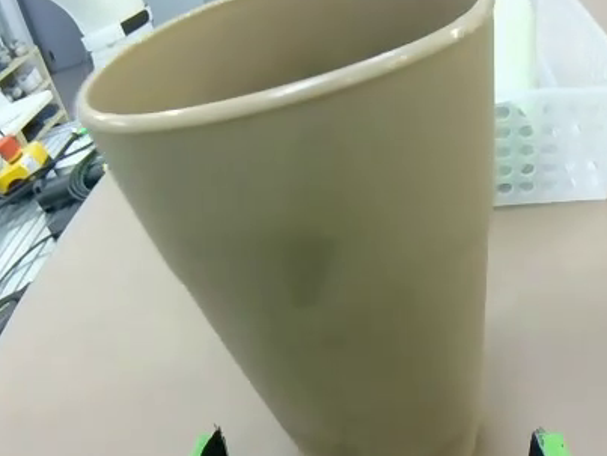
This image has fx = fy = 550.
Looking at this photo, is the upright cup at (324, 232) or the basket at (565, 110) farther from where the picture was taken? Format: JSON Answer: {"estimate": "basket"}
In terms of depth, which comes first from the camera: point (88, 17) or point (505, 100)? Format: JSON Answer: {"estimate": "point (505, 100)"}
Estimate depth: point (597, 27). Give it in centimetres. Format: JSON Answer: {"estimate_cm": 27.4}
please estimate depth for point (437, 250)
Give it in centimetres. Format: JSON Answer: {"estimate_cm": 10.0}
